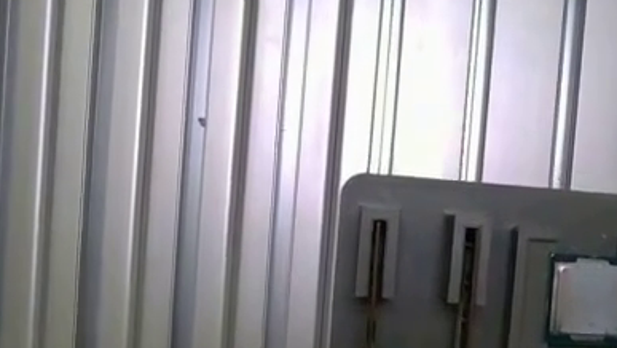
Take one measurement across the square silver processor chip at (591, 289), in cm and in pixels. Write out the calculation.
True span ≈ 3.3 cm
Edge pixels: (587, 338), (594, 259)
Apparent span = √((594 - 587)² + (338 - 259)²) = 79 px
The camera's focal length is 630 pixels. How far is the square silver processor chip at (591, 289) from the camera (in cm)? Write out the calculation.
Depth = focal length · true span / apparent span = 630 · 3.3 / 79 = 26.3 cm
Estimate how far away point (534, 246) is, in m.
0.260
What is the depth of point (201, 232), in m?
0.267
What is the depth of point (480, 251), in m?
0.243
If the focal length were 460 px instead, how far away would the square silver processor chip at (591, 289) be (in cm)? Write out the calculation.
Depth = focal length · true span / apparent span = 460 · 3.3 / 79 = 19.2 cm
